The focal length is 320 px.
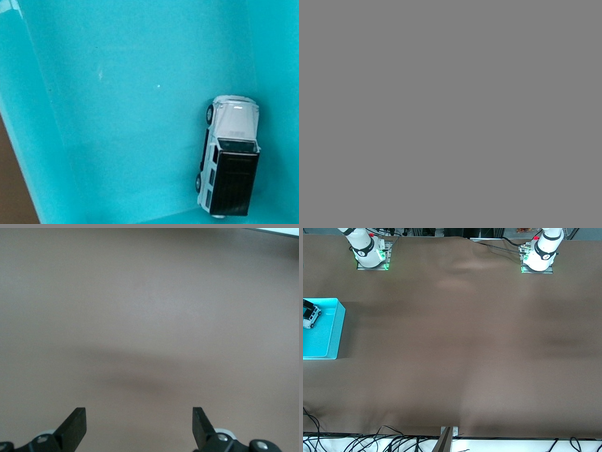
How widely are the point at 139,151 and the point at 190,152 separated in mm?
58

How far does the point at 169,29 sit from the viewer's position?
326 millimetres

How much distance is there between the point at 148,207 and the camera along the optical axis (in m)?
0.361

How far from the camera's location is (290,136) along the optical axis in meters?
0.290

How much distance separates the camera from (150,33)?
1.068ft

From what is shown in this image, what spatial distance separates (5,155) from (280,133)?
0.284 meters

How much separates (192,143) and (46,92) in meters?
0.163

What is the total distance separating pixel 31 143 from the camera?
0.263 metres

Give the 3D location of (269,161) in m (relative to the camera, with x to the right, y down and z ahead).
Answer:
(0.137, 0.055, 0.344)

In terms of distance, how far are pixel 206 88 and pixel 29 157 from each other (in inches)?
7.51

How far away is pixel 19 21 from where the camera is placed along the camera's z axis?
305 millimetres

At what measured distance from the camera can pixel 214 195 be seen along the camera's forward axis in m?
0.308

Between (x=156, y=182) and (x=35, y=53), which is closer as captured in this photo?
(x=35, y=53)

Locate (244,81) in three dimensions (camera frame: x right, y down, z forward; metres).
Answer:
(0.105, -0.033, 0.343)

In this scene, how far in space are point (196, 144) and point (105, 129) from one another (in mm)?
102

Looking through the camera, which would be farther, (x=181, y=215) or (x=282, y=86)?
(x=181, y=215)

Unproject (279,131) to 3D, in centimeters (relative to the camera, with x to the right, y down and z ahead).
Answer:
(13.1, 1.9, 31.0)

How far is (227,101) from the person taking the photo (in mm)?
320

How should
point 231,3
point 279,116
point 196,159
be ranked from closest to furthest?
point 279,116
point 231,3
point 196,159

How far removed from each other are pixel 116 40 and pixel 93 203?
0.180 meters

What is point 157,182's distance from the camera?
356 millimetres

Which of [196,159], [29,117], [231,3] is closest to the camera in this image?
[29,117]
